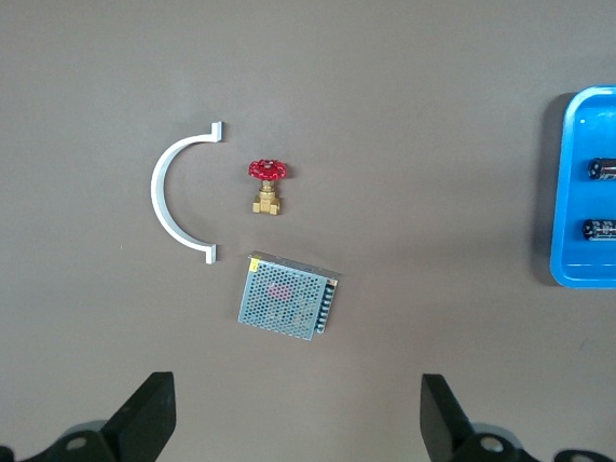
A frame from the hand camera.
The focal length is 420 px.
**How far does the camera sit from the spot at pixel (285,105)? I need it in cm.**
57.7

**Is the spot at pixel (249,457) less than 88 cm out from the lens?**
Yep.

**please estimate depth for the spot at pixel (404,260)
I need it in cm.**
60.2

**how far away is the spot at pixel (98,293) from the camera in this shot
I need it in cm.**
65.8

